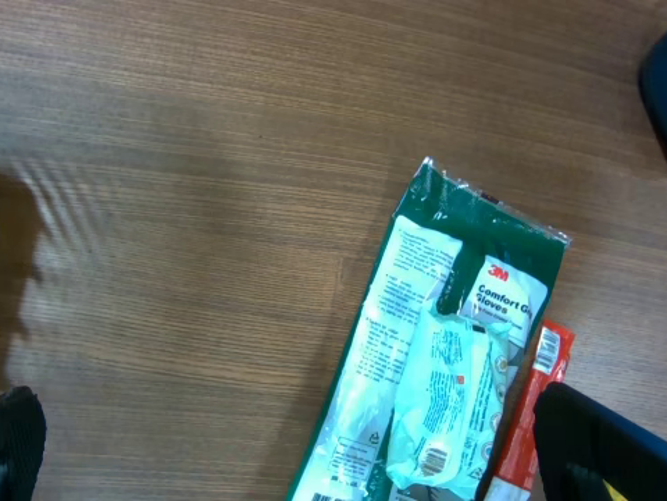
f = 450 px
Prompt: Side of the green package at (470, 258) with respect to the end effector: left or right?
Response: right

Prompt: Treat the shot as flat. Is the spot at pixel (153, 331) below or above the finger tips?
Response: above

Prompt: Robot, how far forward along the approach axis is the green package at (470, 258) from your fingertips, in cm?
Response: 22.0

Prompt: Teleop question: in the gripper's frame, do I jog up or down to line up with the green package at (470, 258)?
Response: down

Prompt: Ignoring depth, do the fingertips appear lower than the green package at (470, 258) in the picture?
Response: yes

